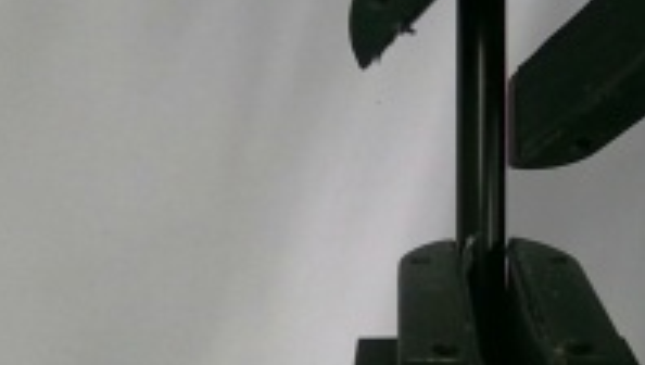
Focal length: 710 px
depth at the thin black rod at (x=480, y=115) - 9.2 centimetres
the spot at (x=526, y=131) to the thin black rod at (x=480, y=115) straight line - 2.7 centimetres
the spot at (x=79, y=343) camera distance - 17.6 centimetres
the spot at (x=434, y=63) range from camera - 20.2 centimetres
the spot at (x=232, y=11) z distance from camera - 20.5 centimetres
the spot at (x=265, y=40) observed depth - 20.3 centimetres
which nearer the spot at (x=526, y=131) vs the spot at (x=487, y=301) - The spot at (x=487, y=301)
